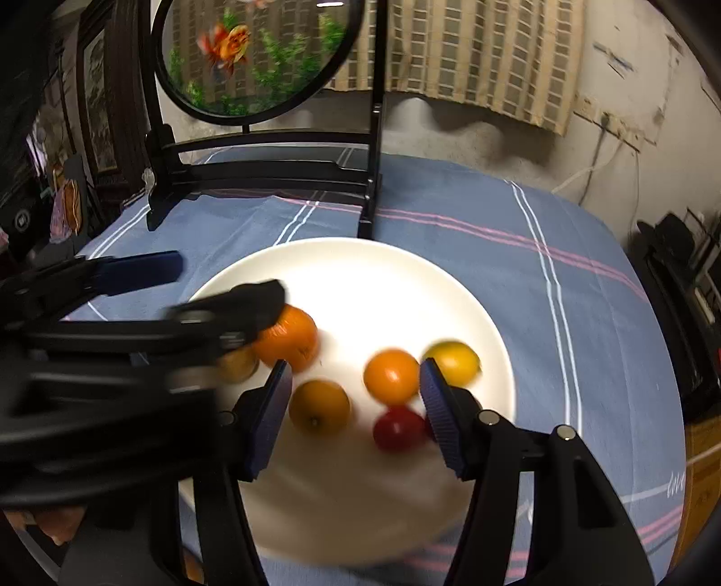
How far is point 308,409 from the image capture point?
145mm

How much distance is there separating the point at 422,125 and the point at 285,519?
3.283 ft

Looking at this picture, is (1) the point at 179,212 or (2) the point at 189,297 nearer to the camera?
(2) the point at 189,297

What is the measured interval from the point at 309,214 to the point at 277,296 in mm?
270

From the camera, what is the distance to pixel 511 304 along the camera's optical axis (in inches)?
9.22

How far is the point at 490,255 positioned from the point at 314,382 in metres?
0.230

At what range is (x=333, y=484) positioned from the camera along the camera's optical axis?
0.142 meters

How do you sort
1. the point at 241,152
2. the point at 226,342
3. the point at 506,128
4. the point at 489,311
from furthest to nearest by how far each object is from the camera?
the point at 506,128 → the point at 241,152 → the point at 489,311 → the point at 226,342

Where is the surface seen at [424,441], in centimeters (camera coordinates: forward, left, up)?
(14.6, -4.0, -8.8)

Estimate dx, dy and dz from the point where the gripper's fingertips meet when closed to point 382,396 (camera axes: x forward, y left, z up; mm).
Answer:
(33, -15, -26)

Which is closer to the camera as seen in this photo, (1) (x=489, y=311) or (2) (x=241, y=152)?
(1) (x=489, y=311)

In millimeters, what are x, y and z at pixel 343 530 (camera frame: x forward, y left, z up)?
(120, 8, -140)

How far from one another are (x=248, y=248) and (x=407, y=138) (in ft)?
2.579

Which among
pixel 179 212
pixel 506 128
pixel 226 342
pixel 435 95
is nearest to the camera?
pixel 226 342

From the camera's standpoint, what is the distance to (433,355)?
173mm

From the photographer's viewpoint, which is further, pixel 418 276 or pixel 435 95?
pixel 435 95

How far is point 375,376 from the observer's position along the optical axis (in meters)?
0.166

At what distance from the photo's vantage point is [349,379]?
19.4 cm

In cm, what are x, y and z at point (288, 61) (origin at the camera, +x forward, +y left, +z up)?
(22.4, 7.8, 26.5)

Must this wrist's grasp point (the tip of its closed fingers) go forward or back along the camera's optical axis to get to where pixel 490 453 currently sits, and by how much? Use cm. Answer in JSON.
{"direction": "back", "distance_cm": 6.9}

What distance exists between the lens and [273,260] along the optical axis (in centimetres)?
24.2

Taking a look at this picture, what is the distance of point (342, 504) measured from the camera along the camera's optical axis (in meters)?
0.133

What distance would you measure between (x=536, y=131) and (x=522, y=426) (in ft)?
3.041

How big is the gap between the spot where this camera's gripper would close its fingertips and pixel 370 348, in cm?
8.2

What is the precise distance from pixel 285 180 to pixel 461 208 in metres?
0.238

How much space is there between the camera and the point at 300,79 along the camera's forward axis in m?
0.240

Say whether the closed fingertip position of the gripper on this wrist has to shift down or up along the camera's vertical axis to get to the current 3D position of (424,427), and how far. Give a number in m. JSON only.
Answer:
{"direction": "down", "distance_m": 0.041}
